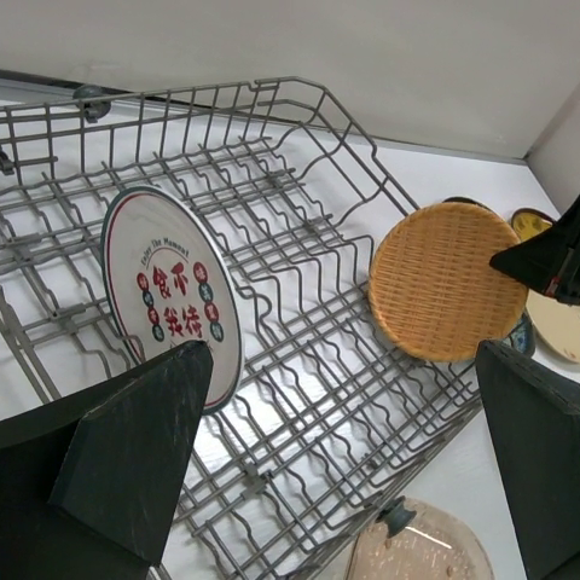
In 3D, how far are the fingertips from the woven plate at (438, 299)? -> I'd put it at 386 mm.
